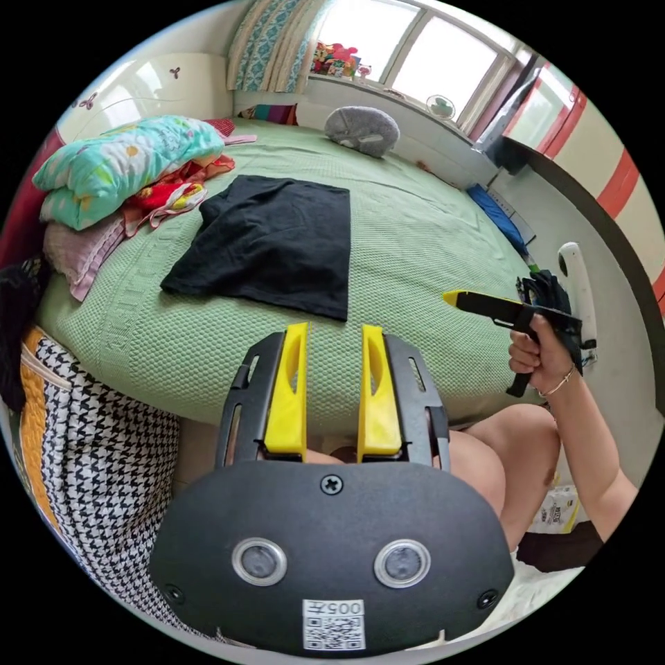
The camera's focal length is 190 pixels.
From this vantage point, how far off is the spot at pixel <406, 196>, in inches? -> 24.7
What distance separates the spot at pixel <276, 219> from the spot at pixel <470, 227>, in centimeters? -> 88.5
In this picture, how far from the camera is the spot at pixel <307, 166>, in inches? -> 20.9
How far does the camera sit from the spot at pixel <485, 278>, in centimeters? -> 50.9
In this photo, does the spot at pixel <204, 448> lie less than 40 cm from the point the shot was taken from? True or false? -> False.
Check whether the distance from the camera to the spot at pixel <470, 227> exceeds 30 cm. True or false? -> True.
